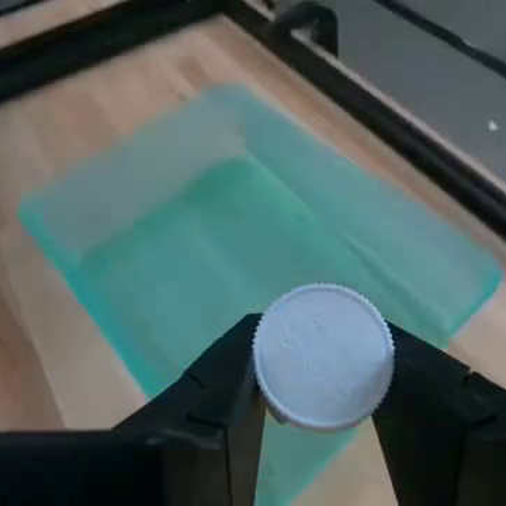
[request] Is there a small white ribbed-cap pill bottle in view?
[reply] Yes.
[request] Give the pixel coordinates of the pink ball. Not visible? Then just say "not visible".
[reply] not visible
